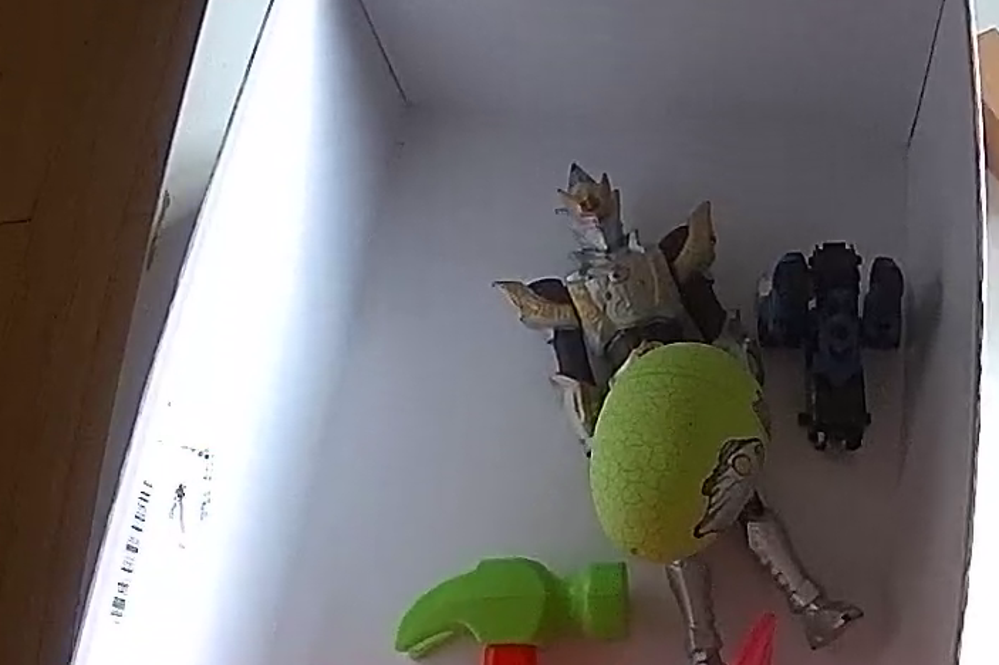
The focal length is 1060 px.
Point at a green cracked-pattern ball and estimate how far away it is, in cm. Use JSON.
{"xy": [678, 448], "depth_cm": 27.6}
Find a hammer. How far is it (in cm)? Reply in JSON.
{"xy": [512, 603], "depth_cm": 31.4}
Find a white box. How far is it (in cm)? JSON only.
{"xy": [354, 422], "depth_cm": 37.1}
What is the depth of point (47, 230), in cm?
82.8
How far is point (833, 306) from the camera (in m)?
0.304
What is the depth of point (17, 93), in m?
0.891
